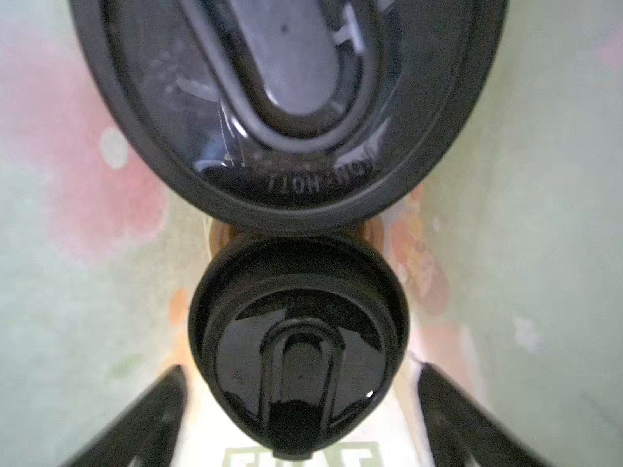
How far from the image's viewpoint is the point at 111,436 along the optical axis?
6.0 cm

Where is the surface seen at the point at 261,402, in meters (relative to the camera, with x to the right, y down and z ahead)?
(-0.015, 0.048, 0.080)

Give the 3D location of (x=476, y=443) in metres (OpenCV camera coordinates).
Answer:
(0.040, 0.048, 0.066)

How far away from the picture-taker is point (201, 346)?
0.260 ft

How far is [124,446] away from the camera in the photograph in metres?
0.061

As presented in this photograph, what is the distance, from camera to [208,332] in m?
0.072

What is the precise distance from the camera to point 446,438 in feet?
0.258

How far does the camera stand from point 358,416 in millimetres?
86

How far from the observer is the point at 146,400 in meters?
0.072

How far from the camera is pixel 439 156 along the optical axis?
2.54 inches

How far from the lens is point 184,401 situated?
0.088 meters
